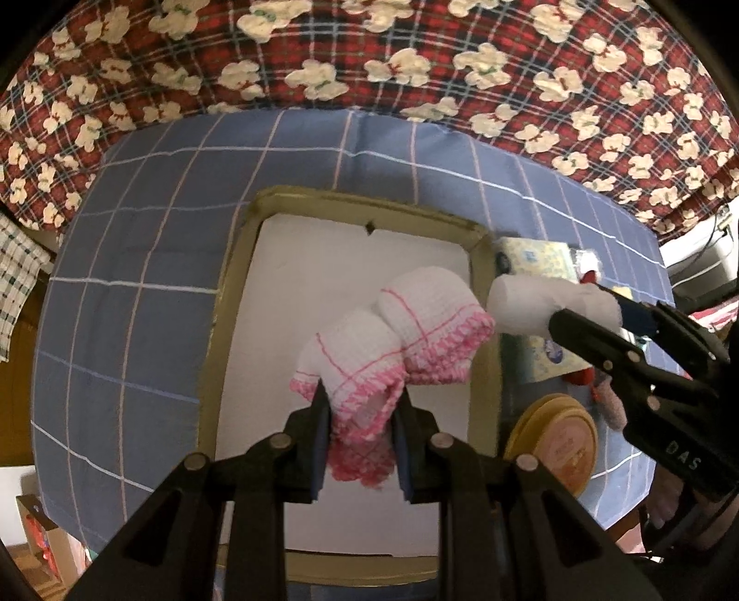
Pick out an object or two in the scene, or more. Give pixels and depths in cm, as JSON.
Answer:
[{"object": "gold-rimmed tray", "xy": [231, 296], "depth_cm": 18.9}, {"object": "blue checked tablecloth", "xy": [139, 278], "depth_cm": 20.8}]

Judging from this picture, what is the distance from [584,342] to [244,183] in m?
0.312

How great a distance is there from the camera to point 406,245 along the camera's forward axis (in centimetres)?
24.6

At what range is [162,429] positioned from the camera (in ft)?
0.580

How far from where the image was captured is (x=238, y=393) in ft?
0.623

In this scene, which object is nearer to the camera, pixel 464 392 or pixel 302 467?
pixel 302 467

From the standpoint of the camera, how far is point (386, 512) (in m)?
0.181

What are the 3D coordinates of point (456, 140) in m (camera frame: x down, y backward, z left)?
(-0.243, -0.321, -0.132)

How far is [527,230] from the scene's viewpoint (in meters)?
0.295

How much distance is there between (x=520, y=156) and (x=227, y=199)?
432mm

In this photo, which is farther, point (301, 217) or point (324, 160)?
point (324, 160)

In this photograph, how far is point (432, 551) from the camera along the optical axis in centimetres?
17.1

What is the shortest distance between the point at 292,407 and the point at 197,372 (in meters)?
0.084

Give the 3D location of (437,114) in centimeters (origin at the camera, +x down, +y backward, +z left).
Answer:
(-27.6, -30.4, -10.5)

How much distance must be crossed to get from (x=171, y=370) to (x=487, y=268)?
275 millimetres

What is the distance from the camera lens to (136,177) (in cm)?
24.0

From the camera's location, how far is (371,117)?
30.8 centimetres

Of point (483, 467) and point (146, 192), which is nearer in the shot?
point (483, 467)
